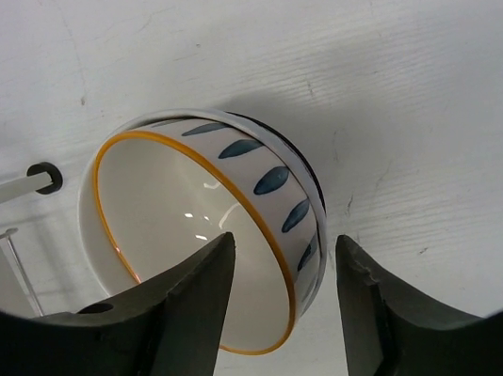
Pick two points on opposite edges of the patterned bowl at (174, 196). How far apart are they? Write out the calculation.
Real span ≈ 11.4 cm
Opposite edges: (93, 164), (322, 274)
Span in pixels = √((322 − 93)² + (274 − 164)²) = 254 px
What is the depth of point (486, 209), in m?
0.24
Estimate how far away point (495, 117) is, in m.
0.22
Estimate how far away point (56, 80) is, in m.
0.25
